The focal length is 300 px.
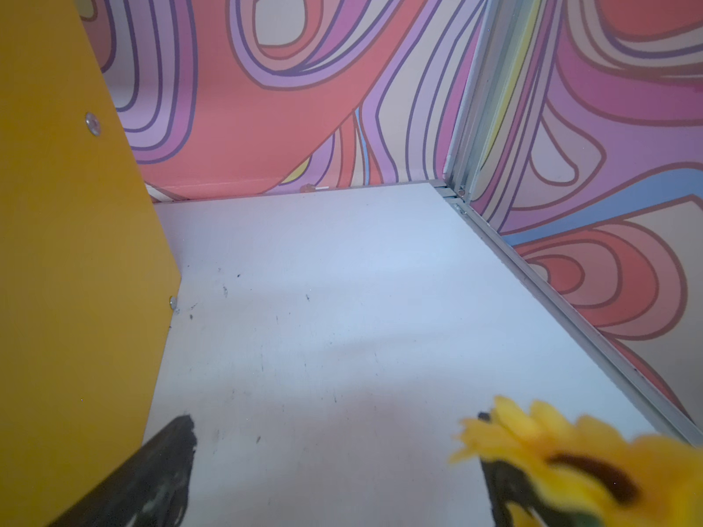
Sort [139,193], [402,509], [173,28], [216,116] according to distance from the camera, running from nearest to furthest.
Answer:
1. [402,509]
2. [139,193]
3. [173,28]
4. [216,116]

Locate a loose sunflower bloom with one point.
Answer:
[568,460]

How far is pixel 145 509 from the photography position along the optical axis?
0.222ft

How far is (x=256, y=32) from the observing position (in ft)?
1.084

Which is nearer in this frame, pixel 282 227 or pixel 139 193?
pixel 139 193

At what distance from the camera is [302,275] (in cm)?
28.5

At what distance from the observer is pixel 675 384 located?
0.250 m

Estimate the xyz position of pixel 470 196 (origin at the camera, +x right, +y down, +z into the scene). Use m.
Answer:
(0.190, -0.101, 0.485)

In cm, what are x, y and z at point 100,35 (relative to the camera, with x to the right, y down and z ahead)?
(-26.6, -22.5, 29.9)

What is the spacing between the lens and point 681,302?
24.4 centimetres

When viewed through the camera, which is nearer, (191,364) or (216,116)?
(191,364)

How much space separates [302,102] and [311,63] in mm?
42

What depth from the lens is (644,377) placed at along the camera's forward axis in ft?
0.847

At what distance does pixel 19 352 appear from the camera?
0.099 metres

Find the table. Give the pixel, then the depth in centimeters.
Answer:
(387,334), 24.2 centimeters

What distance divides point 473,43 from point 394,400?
416mm

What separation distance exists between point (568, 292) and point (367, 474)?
0.303 m

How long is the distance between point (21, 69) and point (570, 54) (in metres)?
0.426

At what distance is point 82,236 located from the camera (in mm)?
138
